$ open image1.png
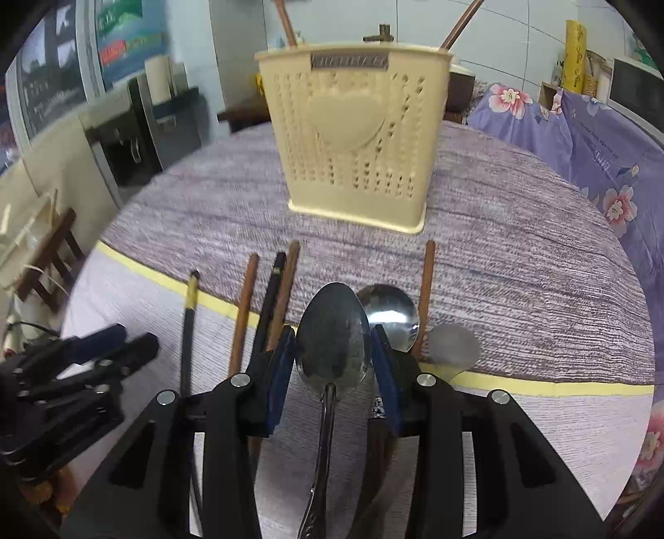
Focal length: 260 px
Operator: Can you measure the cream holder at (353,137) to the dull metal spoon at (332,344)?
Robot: 14.3 cm
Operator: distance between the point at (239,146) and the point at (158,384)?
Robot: 40.7 cm
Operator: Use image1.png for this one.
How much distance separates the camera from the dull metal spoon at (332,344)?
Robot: 11.7 cm
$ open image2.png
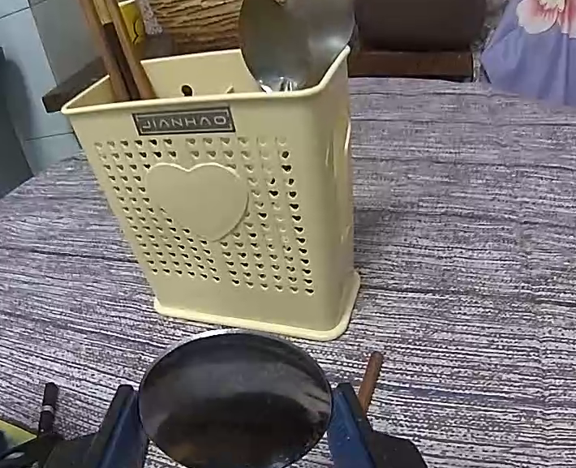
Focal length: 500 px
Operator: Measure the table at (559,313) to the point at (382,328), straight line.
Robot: 11.5 cm
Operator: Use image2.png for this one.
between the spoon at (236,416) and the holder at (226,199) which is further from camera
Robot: The holder
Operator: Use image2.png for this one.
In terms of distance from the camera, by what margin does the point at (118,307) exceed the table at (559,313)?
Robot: 6.4 cm
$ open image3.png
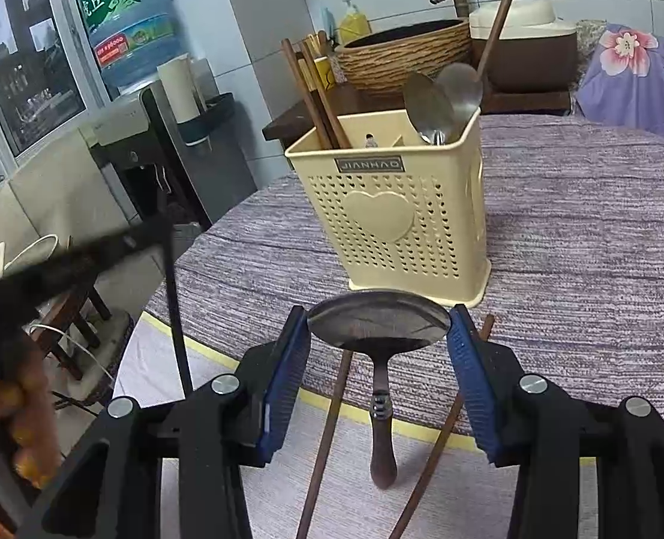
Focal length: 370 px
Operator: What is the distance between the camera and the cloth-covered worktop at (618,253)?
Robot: 26.9 cm
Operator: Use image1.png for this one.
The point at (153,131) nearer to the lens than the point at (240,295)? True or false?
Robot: False
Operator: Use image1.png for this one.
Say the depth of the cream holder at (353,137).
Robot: 17.0 cm
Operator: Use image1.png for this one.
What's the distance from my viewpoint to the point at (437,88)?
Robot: 12.1 cm
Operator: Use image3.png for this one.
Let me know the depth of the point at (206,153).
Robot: 96.0 cm
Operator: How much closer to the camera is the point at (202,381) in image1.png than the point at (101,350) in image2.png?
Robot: 17.0 cm
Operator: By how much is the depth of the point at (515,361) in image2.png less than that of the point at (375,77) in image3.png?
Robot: 53.2 cm
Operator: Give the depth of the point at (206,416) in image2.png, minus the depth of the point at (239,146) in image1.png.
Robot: -29.0 cm
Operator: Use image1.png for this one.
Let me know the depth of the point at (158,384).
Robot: 13.5 cm
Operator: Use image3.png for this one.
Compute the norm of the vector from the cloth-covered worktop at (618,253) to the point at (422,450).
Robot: 25.0 cm
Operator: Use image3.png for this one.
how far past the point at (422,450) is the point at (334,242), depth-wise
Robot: 10.7 cm
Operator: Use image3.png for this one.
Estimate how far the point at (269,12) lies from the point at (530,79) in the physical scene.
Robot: 80.5 cm
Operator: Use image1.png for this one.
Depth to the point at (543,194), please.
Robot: 26.3 cm
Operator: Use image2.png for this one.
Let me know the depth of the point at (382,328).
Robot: 29.4 cm
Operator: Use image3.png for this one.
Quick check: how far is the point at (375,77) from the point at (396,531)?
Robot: 86.8 cm
